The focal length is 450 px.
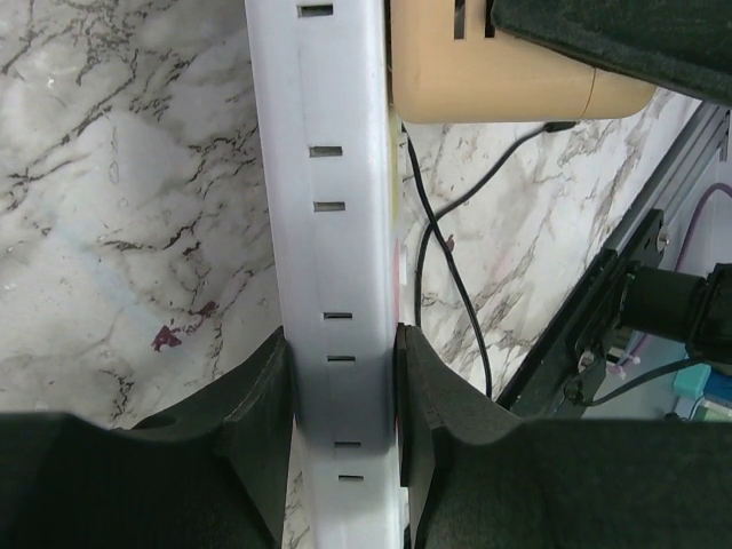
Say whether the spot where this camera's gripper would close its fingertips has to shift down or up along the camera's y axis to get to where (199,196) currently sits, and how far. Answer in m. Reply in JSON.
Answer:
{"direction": "up", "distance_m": 0.047}

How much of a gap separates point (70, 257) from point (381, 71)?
0.336 feet

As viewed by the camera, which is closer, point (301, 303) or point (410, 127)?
point (301, 303)

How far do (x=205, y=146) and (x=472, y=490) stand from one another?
13.5cm

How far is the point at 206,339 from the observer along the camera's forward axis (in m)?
0.164

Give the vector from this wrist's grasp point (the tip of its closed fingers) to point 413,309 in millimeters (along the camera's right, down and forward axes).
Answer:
(30, -3, 89)

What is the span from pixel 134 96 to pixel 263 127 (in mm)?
52

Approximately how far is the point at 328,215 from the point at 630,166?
1.264ft

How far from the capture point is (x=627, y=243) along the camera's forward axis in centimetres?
43.7

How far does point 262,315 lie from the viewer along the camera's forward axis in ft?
0.581

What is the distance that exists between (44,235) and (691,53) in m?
0.159

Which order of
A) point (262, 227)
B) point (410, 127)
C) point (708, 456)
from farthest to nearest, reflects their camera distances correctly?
point (410, 127) → point (262, 227) → point (708, 456)

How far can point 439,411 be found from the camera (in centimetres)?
8.0

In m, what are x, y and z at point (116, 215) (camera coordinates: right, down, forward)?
(-0.077, -0.019, 0.135)

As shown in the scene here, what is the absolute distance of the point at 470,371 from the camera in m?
0.292

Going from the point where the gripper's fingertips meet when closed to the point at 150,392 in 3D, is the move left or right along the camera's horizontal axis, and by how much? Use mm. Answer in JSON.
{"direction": "left", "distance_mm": 69}

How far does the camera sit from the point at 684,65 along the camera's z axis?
3.27 inches

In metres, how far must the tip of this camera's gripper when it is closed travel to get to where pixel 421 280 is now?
0.093

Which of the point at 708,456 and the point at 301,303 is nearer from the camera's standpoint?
the point at 708,456

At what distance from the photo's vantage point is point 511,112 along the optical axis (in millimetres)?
103

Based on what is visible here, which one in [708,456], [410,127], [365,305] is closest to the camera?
[708,456]

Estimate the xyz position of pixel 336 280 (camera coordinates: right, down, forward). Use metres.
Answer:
(-0.009, 0.000, 0.117)

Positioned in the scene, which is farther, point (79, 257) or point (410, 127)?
point (410, 127)

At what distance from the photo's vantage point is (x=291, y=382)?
0.126 metres

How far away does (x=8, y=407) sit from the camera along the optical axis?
0.127 meters

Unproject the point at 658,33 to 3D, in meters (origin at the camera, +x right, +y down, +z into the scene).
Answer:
(0.054, -0.046, 0.082)

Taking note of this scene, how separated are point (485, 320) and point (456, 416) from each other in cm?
22.1
